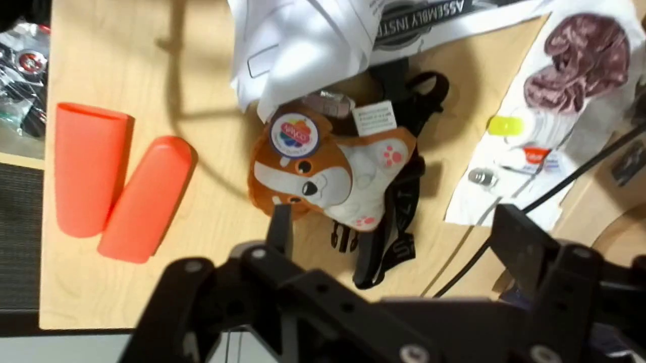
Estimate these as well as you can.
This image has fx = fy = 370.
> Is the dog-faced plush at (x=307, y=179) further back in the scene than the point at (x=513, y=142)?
No.
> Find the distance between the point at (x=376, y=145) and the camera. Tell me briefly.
Around 11.7 inches.
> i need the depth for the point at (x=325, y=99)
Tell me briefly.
It's roughly 12.0 inches from the lens.
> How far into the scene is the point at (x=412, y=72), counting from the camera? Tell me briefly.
13.1 inches.
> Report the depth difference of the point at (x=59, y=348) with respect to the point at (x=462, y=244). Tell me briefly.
24.9 inches behind.
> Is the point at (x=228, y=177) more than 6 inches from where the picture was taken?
Yes.
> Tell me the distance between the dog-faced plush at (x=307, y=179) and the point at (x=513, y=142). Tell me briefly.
My estimate is 9.6 inches.
